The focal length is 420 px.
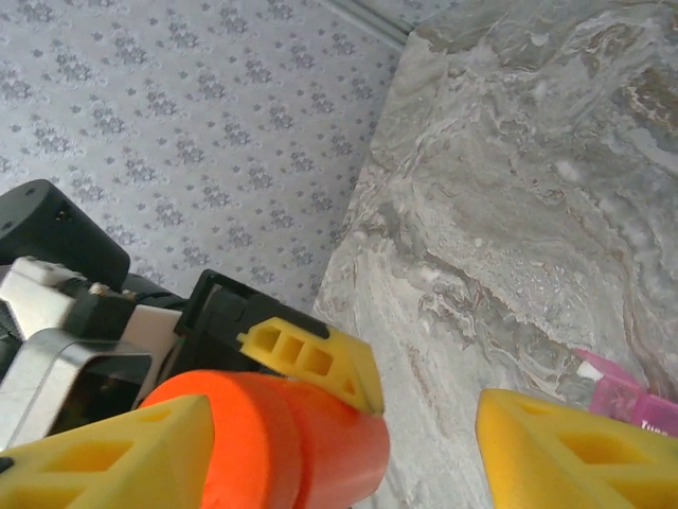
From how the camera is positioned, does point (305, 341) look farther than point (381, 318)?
No

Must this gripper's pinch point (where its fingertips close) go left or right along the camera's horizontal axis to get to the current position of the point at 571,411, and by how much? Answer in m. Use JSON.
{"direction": "right", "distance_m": 0.042}

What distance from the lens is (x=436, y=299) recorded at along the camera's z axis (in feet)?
1.600

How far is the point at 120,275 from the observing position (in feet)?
0.745

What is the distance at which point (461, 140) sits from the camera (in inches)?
20.91

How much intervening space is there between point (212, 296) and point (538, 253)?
1.010 ft

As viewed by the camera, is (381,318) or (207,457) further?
(381,318)

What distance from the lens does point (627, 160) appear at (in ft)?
1.085

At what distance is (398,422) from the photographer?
1.598ft

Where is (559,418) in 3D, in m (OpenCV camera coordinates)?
(0.040, 0.030, 0.074)

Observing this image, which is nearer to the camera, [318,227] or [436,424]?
[436,424]

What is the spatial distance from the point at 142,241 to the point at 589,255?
0.668m

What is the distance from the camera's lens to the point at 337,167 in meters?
0.824

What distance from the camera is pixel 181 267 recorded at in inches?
29.62

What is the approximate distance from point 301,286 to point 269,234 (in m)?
0.128

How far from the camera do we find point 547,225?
381 millimetres

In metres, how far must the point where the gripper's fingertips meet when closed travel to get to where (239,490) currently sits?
0.034

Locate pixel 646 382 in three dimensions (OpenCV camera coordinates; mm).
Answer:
(207, 86, 277)

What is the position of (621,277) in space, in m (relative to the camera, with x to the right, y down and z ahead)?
(0.212, 0.017, 0.310)

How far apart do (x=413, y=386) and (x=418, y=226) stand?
20.9cm

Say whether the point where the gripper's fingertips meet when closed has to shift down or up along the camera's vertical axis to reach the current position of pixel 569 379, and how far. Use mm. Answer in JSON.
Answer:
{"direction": "down", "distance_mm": 62}

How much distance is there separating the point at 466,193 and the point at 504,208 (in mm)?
69

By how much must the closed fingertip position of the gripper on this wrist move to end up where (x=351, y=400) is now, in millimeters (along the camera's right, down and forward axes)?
(3, 19, 63)

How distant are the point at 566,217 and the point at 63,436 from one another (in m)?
0.391

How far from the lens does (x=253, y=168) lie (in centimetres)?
76.4

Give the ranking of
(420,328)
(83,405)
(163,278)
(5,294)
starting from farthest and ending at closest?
1. (163,278)
2. (420,328)
3. (5,294)
4. (83,405)

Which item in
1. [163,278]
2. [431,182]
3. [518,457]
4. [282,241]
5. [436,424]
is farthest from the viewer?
[282,241]
